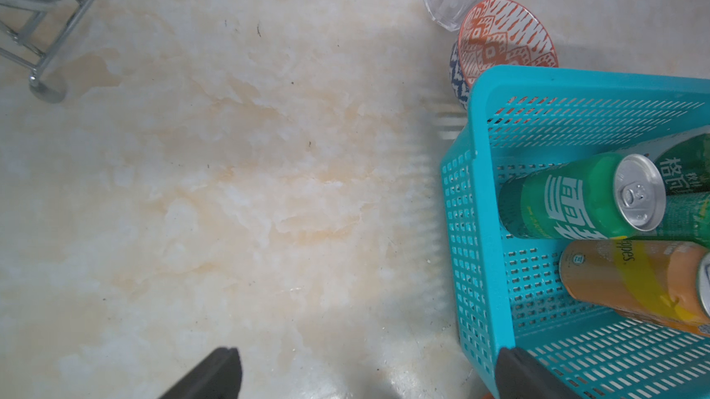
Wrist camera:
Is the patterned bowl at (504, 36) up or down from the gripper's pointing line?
up
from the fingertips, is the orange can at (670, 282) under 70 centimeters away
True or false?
true
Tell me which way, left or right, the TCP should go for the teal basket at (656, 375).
right
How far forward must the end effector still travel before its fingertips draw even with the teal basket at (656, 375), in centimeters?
9.2 centimeters
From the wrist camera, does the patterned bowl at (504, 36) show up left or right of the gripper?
right
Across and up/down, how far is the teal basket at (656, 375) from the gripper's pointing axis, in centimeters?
right: 26.7 centimeters / down: 16.0 centimeters
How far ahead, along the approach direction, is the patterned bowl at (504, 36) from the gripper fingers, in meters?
0.258 meters
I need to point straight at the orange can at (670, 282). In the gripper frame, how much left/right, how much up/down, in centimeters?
right: 24.9 centimeters / down: 7.0 centimeters
